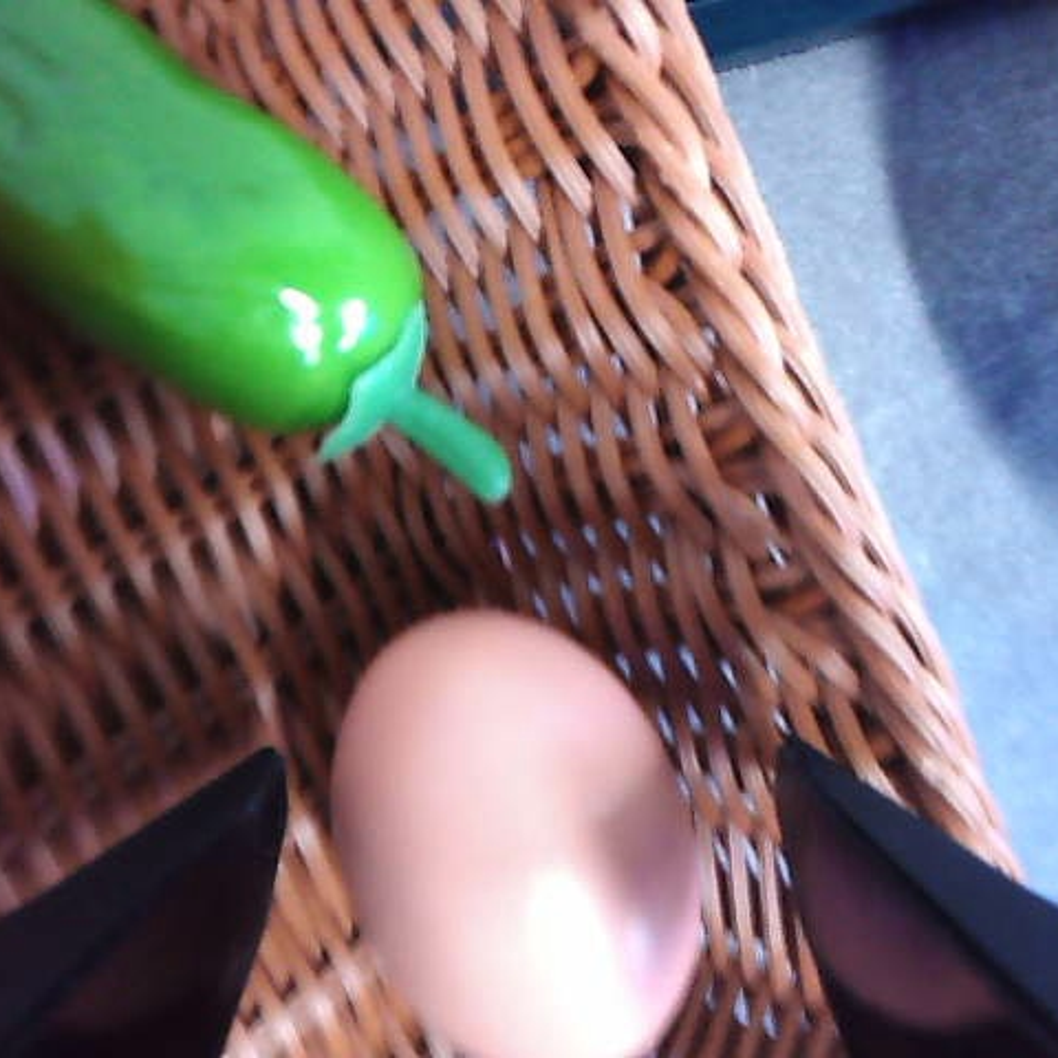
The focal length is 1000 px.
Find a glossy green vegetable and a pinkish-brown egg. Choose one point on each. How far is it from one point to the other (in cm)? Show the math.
Glossy green vegetable: at (124, 199), depth: about 10.1 cm
Pinkish-brown egg: at (519, 840), depth: about 11.5 cm
Difference across the image: about 8.0 cm
Depth difference = 11.5 - 10.1 = 1.4 cm
Straight-line distance = sqrt(difference across the image^2 + depth difference^2) = sqrt(8.0^2 + 1.4^2) = 8.1 cm
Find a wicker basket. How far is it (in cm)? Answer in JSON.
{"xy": [737, 441], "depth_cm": 11.8}
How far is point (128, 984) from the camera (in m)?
0.08
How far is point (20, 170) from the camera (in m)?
0.10
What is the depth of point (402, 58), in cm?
12.1
